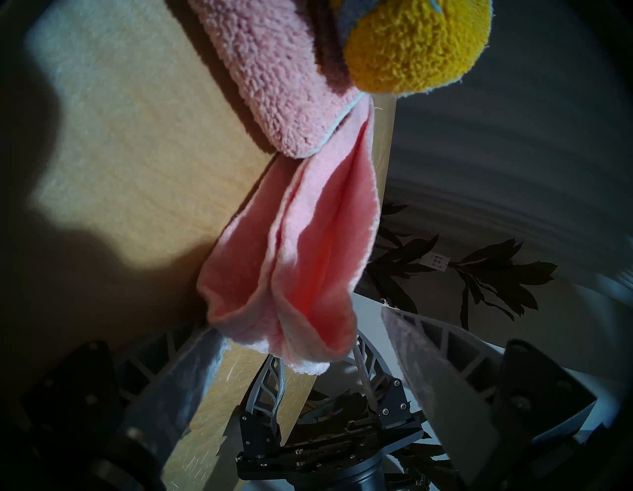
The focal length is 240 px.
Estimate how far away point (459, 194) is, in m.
1.04
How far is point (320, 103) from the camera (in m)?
0.08
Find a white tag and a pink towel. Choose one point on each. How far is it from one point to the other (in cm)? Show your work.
White tag: at (431, 259), depth ~ 112.5 cm
Pink towel: at (280, 275), depth ~ 9.3 cm
Difference in the image plane ~ 59.3 cm
Depth difference = 112.5 - 9.3 = 103.2 cm
Straight-line distance = sqrt(difference in the image plane**2 + depth difference**2) = sqrt(59.3**2 + 103.2**2) = 119.0 cm
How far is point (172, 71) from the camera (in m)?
0.06
